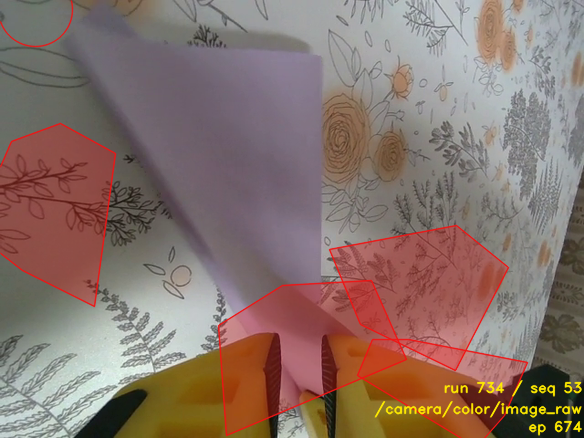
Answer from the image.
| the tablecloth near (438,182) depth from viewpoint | 23.4 cm |
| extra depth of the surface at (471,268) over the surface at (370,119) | 13.4 cm |
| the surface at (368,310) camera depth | 20.2 cm |
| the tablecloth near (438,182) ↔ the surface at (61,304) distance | 21.5 cm |
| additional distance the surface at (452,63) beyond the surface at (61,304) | 12.2 cm |
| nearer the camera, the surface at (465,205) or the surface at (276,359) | The surface at (276,359) |
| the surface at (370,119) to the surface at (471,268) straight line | 19.9 cm |
